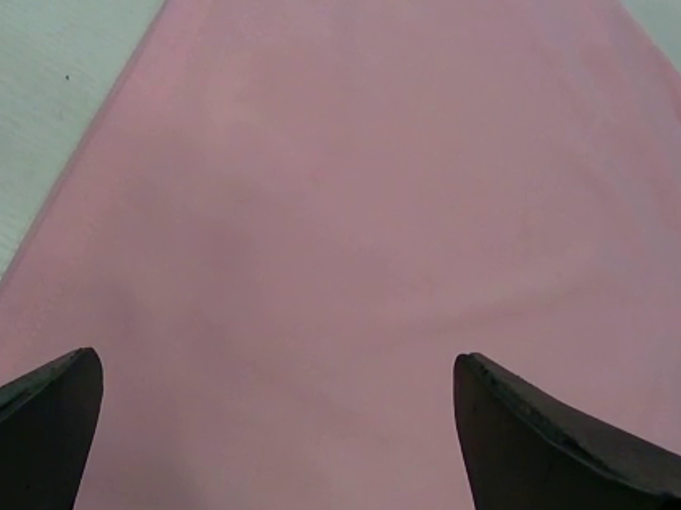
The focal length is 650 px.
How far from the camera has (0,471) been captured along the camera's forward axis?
9.6 centimetres

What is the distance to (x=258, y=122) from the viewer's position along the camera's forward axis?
0.948 ft

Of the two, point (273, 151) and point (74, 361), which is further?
point (273, 151)

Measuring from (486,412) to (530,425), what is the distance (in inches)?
0.99

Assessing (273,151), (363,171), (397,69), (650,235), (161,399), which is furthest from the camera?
(650,235)

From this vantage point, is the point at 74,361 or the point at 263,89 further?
the point at 263,89

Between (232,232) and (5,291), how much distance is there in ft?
0.30

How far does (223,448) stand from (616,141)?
0.33 meters

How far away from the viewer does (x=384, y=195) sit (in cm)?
32.2

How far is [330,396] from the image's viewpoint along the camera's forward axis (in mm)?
286

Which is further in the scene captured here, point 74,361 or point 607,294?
point 607,294

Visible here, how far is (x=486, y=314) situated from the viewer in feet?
1.14

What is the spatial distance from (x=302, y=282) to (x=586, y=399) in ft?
0.66

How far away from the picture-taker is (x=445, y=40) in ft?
1.19

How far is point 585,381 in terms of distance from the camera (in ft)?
1.26

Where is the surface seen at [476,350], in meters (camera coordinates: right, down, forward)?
(0.071, 0.050, 0.340)

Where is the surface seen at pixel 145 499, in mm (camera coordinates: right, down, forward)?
(-73, 92, 234)

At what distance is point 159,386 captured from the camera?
244 millimetres

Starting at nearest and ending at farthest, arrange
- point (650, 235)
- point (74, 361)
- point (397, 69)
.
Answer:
point (74, 361) < point (397, 69) < point (650, 235)

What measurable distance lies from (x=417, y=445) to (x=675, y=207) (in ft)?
0.93

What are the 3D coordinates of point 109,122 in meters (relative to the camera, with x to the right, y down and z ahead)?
(-0.091, -0.052, 0.251)

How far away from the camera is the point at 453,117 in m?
0.36

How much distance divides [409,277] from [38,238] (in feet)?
0.57
